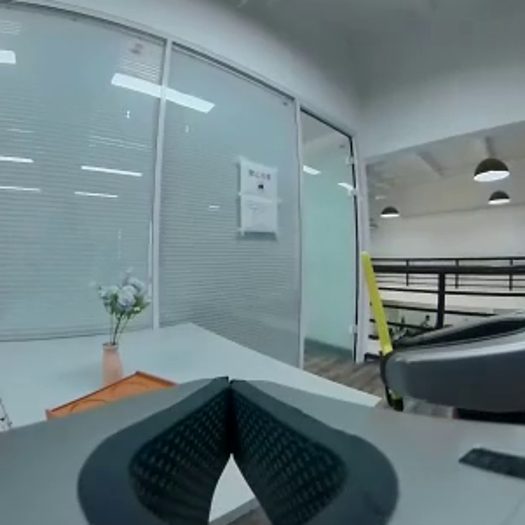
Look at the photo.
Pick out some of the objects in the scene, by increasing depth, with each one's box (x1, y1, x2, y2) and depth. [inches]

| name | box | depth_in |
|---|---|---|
| orange tray | [45, 372, 176, 419] | 21.4 |
| pink flower vase | [103, 344, 124, 387] | 24.1 |
| white flower bouquet | [98, 274, 152, 345] | 24.5 |
| linear ceiling light | [112, 73, 215, 113] | 48.5 |
| white paper sign | [239, 194, 277, 234] | 66.8 |
| white paper sign | [239, 159, 277, 201] | 67.0 |

